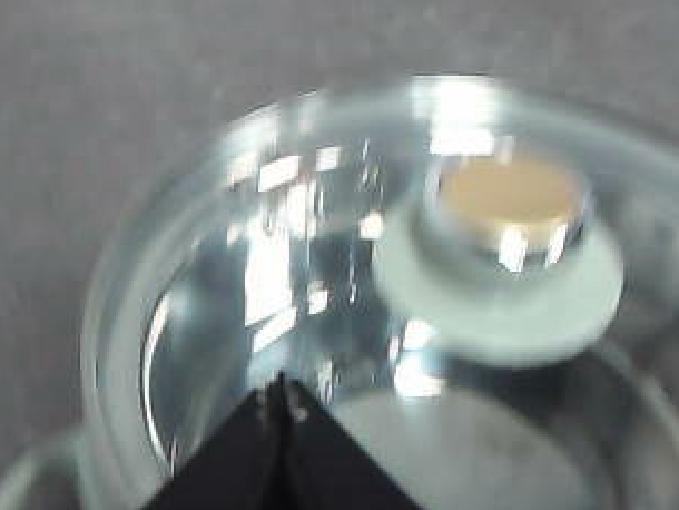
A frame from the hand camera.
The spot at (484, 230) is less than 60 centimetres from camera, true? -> Yes
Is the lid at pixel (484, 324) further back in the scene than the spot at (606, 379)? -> No
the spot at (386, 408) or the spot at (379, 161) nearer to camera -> spot at (379, 161)
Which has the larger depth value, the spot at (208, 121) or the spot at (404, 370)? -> spot at (208, 121)
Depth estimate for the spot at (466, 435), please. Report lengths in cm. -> 44.5
